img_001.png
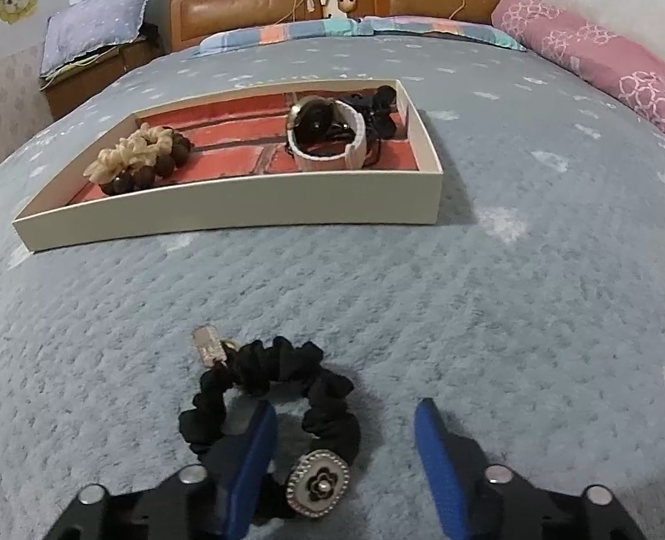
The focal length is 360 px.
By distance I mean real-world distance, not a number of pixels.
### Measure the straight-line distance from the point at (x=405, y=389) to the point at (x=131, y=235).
20.1cm.

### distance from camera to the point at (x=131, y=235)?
21.8cm.

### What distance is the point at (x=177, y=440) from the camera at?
11.6cm.

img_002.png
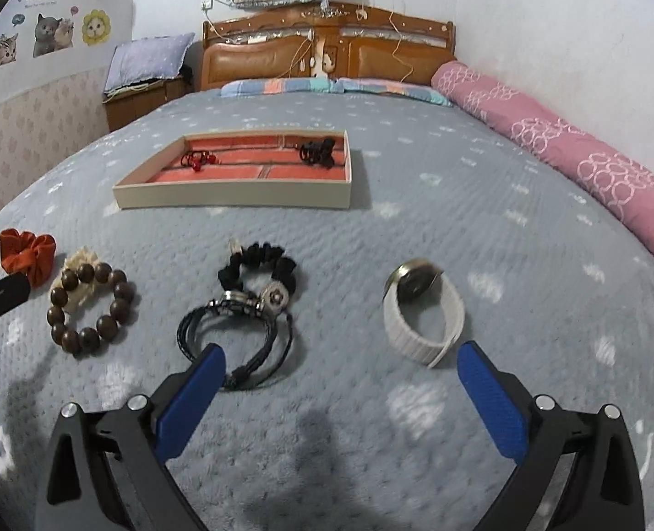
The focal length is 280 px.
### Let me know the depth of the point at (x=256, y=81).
130.8cm.

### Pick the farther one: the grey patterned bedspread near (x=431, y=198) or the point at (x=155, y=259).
The grey patterned bedspread near (x=431, y=198).

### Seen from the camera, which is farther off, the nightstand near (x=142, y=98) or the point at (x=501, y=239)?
The nightstand near (x=142, y=98).

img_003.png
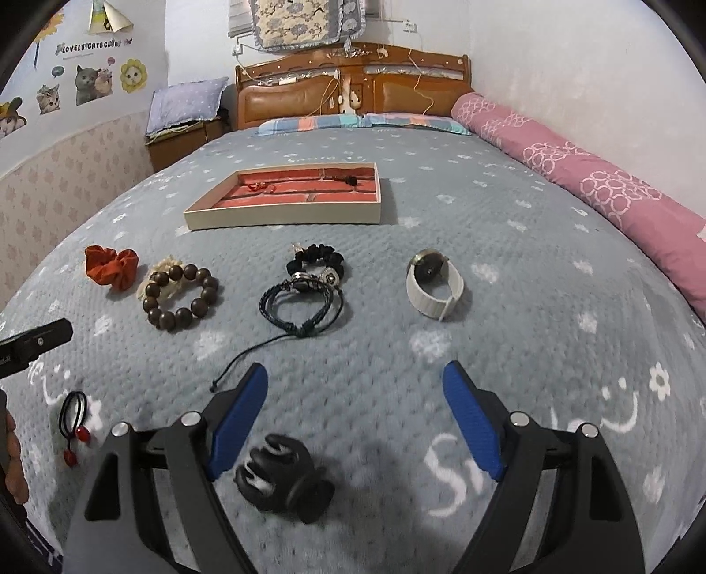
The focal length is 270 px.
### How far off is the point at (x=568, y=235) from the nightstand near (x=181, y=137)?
223.1cm.

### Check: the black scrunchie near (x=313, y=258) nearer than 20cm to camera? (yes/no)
No.

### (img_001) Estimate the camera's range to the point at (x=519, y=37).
107.6cm.

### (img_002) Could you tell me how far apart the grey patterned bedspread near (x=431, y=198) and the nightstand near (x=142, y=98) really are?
200.6cm.

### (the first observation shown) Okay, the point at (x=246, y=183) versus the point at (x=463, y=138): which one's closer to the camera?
The point at (x=246, y=183).

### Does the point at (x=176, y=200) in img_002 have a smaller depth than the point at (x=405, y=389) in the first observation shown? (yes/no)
No.

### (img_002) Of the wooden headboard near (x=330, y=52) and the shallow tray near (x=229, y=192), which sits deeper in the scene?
The wooden headboard.

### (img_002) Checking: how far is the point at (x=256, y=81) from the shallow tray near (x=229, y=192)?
140.9cm.

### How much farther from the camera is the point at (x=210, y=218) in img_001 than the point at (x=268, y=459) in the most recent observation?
9.0cm.

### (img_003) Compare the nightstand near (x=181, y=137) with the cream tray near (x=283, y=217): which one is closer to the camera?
The cream tray.

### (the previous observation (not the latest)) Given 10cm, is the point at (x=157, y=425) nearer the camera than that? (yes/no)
Yes.

